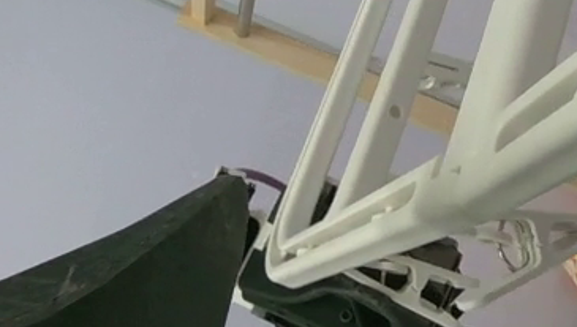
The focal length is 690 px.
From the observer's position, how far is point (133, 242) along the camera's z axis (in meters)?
0.111

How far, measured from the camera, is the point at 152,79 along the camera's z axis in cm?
94.2

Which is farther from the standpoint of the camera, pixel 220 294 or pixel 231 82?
pixel 231 82

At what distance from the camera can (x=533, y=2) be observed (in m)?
0.165

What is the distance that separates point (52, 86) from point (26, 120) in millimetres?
52

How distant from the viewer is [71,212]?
897mm

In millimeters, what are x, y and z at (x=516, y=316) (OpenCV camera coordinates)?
(316, 216, 928)

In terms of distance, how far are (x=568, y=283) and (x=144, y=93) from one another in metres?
0.641

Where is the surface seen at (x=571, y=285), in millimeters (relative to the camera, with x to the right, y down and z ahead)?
(408, 179, 946)

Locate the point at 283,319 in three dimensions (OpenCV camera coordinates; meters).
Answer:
(0.000, 0.082, 0.377)

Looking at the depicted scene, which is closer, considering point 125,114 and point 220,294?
point 220,294

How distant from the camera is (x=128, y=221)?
90.2 centimetres

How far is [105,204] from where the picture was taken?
2.963ft

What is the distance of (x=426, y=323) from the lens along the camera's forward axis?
1.028ft

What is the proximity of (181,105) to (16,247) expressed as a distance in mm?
249

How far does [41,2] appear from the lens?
3.097 ft

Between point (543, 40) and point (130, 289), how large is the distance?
4.48 inches

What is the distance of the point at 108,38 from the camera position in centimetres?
94.5

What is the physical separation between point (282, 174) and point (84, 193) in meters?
0.238

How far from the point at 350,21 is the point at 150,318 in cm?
78.8
